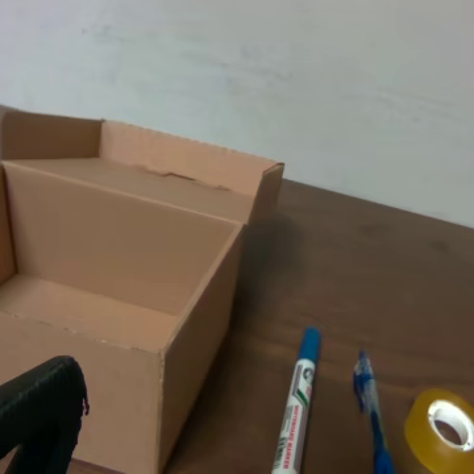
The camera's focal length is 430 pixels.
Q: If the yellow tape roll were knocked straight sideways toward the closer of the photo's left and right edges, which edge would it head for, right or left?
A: right
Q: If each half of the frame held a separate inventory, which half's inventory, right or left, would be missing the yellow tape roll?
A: left
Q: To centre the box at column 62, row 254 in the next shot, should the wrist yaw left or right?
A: left
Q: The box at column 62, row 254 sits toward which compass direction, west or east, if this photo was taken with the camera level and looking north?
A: west
